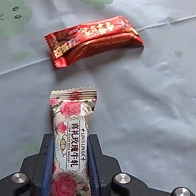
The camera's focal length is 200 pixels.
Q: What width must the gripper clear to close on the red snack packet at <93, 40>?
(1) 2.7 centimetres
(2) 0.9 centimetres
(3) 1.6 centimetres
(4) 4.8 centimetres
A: (1) 2.7 centimetres
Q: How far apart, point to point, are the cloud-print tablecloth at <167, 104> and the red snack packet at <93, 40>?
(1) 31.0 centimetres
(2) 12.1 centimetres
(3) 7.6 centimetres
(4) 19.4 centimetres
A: (3) 7.6 centimetres
